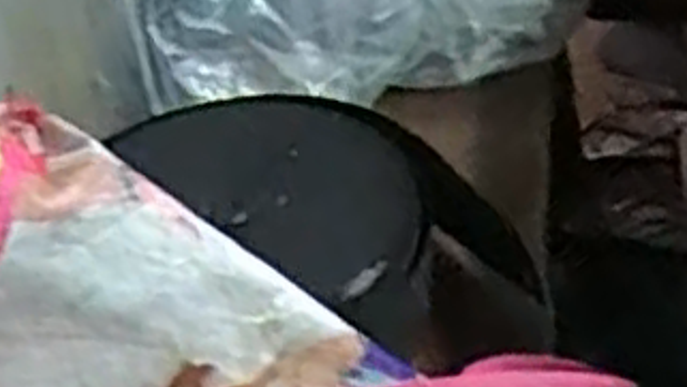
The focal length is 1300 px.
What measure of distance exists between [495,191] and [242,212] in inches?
7.57

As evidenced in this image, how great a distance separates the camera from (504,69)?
92.6 centimetres

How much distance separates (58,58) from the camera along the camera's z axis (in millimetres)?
887

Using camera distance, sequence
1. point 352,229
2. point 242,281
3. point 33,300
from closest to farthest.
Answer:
point 33,300 → point 242,281 → point 352,229

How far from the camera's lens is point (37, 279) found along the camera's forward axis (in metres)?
0.55

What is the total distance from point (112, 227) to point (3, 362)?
72 mm

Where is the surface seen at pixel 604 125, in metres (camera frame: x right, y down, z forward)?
(0.344, -0.090, 1.702)

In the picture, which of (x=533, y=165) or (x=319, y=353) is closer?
(x=319, y=353)

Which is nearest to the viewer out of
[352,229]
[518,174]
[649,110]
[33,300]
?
[33,300]

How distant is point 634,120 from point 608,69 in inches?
3.26

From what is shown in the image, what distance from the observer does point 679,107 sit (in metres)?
1.65

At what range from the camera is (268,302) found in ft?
2.02

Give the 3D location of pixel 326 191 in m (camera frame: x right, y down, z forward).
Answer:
(-0.010, -0.001, 0.770)

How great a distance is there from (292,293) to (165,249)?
71mm

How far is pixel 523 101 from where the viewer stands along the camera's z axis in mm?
910

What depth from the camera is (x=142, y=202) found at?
0.58 metres

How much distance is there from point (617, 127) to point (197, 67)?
3.078ft

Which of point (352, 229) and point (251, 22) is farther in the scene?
point (251, 22)

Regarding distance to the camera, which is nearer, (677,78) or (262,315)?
(262,315)

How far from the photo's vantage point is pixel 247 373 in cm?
61.7

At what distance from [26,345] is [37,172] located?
73 millimetres

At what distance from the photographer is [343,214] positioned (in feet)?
2.44

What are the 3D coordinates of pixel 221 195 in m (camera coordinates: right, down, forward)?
(-0.071, 0.001, 0.761)
